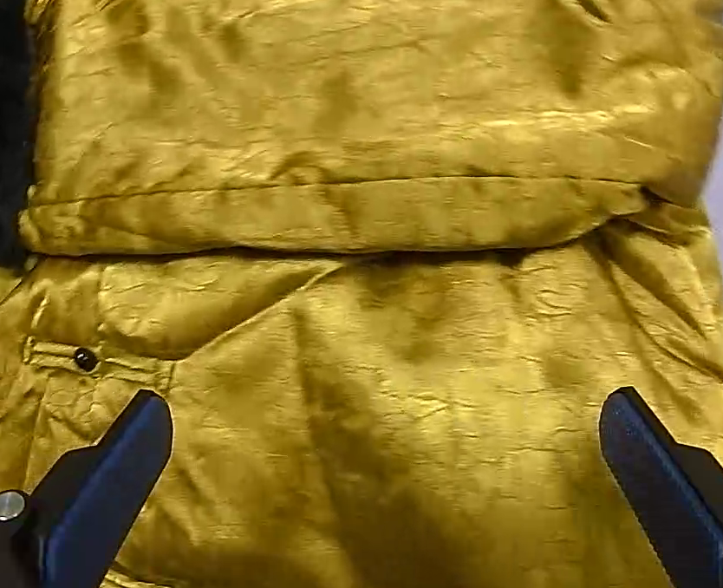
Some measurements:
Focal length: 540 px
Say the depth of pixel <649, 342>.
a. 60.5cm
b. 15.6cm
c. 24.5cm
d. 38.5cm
b. 15.6cm

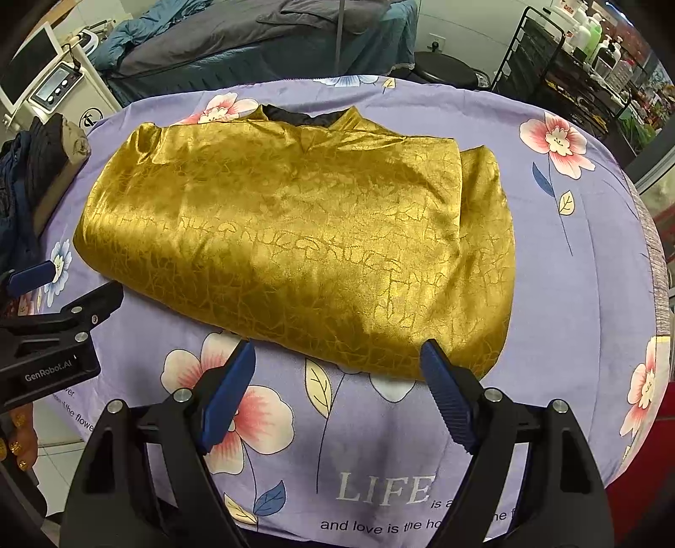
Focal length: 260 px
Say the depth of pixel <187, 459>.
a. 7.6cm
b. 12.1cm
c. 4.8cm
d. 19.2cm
c. 4.8cm

